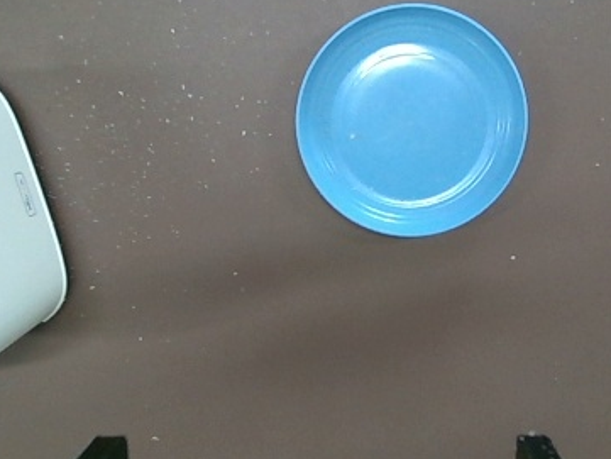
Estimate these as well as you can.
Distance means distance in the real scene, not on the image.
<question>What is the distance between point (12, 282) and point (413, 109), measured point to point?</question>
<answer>13.7in</answer>
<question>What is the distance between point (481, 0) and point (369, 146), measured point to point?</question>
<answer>6.2in</answer>
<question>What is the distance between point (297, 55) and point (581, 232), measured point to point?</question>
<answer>12.0in</answer>
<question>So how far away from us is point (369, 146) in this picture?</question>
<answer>22.5in</answer>
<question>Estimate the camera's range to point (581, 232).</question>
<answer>23.0in</answer>
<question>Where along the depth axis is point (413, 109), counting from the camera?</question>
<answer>22.1in</answer>
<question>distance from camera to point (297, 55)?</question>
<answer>22.2in</answer>
